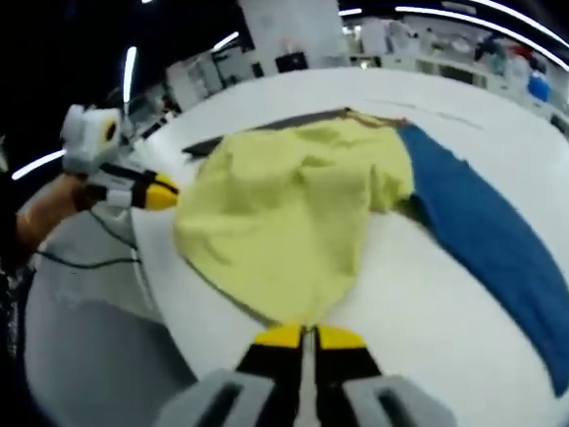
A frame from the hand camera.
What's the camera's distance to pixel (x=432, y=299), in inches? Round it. I'd say 5 in.
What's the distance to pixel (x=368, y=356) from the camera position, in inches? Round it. Approximately 3 in.
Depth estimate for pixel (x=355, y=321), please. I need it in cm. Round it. About 13 cm from the camera.
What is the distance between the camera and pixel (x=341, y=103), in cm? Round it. 44 cm or so.
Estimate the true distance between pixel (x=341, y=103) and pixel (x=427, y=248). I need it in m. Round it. Best guess: 0.43 m.
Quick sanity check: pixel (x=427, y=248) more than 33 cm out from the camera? no
